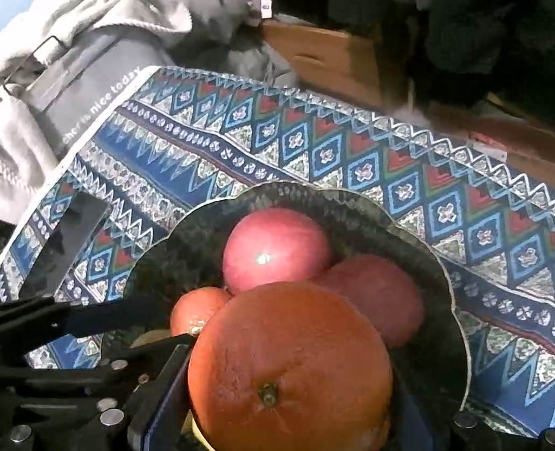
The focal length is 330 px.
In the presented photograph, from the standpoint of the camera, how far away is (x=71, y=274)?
0.318 metres

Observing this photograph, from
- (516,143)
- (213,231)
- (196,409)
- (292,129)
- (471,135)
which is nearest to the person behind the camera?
(196,409)

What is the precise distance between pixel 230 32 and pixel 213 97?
1.351ft

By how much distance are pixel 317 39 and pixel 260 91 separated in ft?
1.539

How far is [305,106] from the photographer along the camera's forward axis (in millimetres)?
304

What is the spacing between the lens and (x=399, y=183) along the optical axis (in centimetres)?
24.8

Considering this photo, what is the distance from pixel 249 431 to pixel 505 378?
6.31 inches

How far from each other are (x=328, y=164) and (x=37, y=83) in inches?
16.64

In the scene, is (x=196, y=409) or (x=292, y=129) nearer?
(x=196, y=409)

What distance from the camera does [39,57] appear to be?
33.7 cm

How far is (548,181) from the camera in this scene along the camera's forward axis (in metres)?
0.426

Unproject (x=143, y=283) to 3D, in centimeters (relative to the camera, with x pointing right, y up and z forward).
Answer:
(-10.5, -4.4, 24.5)

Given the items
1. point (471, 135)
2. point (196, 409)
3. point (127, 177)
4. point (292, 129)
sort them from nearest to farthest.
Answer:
1. point (196, 409)
2. point (292, 129)
3. point (127, 177)
4. point (471, 135)

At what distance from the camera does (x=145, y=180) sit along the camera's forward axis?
13.54 inches

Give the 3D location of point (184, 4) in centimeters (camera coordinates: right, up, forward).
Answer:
(-17.0, 41.4, 50.4)

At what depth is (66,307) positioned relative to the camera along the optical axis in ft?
0.536

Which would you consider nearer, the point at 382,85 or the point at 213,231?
the point at 213,231

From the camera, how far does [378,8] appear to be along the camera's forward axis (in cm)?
40.7

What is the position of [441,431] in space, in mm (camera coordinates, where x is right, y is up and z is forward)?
(39, -48, 61)

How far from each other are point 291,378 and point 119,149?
0.398 m

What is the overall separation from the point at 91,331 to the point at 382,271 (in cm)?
17.0

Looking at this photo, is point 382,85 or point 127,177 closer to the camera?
point 127,177

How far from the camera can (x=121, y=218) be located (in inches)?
13.10
